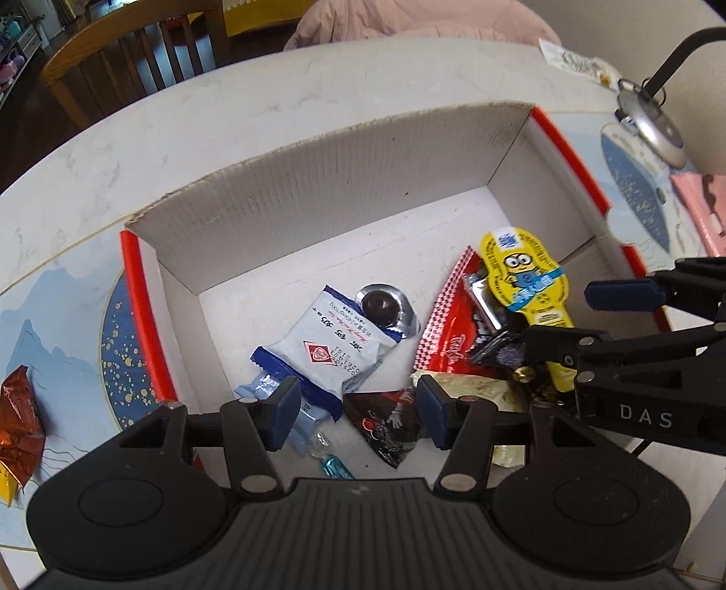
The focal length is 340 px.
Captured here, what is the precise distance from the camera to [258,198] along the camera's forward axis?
183 mm

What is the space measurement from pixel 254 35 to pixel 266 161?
185.3 centimetres

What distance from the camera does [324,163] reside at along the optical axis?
18.3 cm

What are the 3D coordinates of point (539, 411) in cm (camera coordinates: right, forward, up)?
(5.3, 8.6, -3.2)

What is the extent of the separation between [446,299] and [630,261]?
13.6 cm

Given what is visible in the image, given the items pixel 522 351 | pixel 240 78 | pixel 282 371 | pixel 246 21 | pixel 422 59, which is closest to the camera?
pixel 522 351

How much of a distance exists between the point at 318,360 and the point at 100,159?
1.138ft

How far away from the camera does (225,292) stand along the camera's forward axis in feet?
0.805

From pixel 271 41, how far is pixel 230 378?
1.846m

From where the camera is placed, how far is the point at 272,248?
0.780ft

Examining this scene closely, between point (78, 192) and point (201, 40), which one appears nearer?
point (78, 192)

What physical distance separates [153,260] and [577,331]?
21.5cm

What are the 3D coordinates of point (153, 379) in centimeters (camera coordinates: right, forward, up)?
(-8.8, 12.4, -3.3)

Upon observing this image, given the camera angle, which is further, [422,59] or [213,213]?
[422,59]

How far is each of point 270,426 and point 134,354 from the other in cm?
20.1

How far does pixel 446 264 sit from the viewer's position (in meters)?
0.266

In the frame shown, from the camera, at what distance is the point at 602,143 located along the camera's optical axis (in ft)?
1.129

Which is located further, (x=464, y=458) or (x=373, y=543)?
(x=464, y=458)

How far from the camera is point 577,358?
0.118 m

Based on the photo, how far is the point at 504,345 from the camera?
0.185 meters

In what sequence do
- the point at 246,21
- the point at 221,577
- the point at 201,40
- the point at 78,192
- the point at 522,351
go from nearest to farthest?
the point at 221,577 < the point at 522,351 < the point at 78,192 < the point at 246,21 < the point at 201,40

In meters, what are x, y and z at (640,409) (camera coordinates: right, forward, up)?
(0.087, 0.074, -0.033)

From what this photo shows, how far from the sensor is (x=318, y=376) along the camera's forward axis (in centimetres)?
19.7
